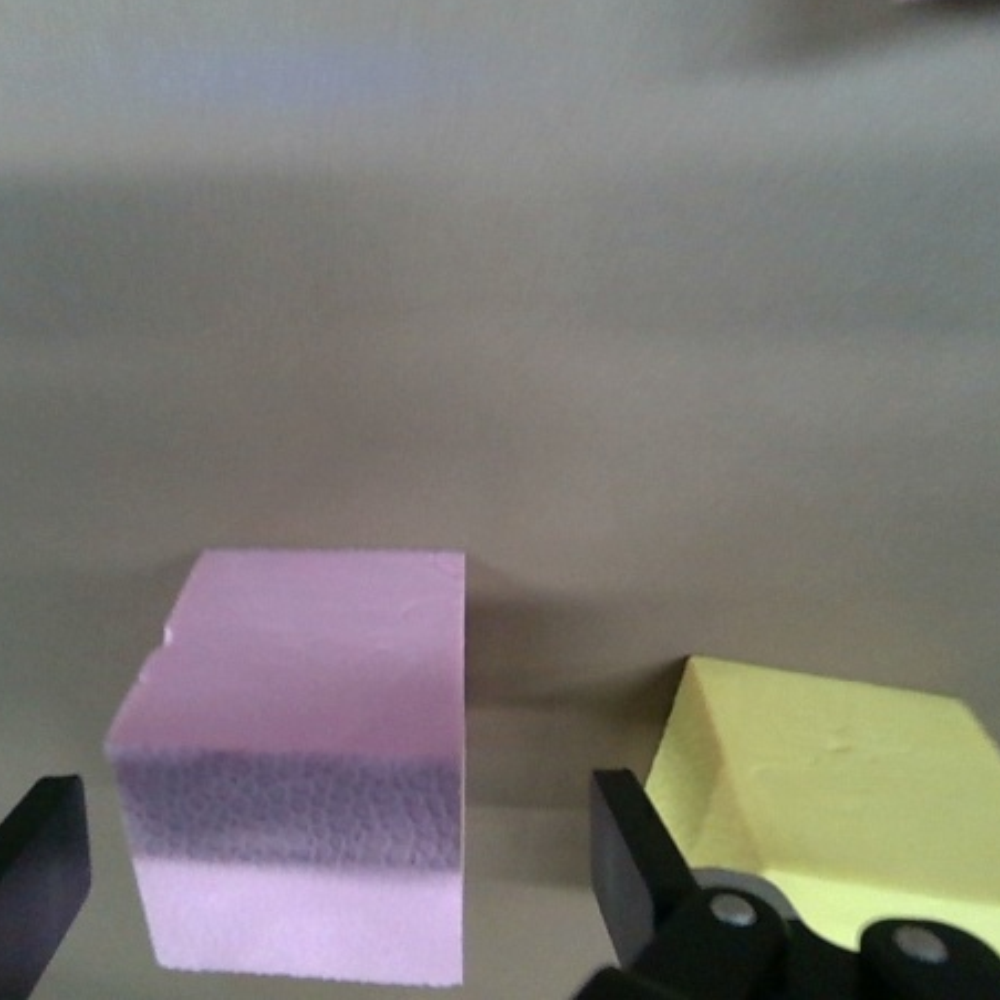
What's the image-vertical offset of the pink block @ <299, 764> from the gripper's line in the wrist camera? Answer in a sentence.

Looking through the wrist camera, the vertical separation between the gripper's forward line and the pink block @ <299, 764> is 0.6 inches up.

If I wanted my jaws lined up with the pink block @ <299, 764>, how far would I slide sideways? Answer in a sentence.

Centering the tool tip on the pink block @ <299, 764> calls for a sideways translation of 0.2 inches left.

